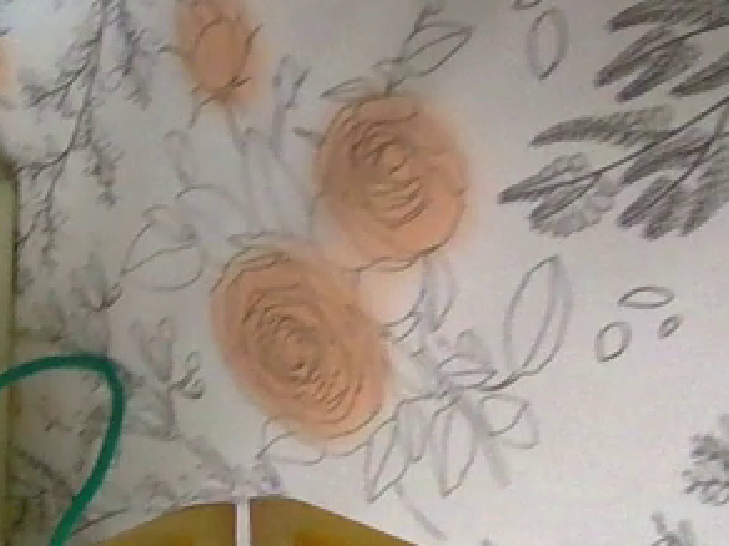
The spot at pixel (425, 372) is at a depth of 163 millimeters.
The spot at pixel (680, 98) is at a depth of 123 millimeters.
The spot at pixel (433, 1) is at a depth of 136 millimeters.
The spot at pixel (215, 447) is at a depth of 203 millimeters.
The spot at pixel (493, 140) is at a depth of 139 millimeters.
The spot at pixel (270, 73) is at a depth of 157 millimeters.
